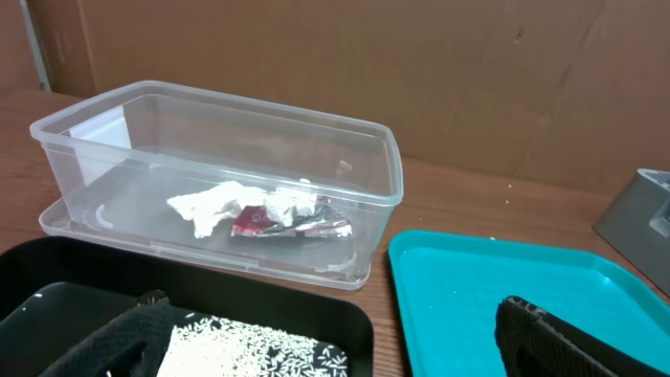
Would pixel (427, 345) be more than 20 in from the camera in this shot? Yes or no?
No
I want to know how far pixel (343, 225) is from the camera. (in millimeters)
Close to 308 mm.
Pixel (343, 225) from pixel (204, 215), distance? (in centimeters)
About 13.5 cm apart.
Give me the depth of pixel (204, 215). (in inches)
Approximately 12.8 in.
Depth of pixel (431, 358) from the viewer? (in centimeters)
Its depth is about 27.4 cm.
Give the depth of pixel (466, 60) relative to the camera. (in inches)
I'd say 20.9 in.
